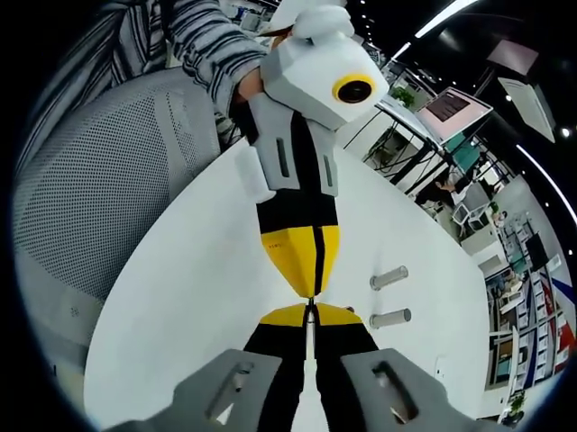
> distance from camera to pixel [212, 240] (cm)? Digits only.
21.6
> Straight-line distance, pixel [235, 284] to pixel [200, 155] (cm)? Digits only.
20.7
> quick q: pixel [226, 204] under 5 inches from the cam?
no
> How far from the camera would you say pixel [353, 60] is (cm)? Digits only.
7.6
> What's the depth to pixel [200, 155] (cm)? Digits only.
26.4
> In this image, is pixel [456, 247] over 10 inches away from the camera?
yes
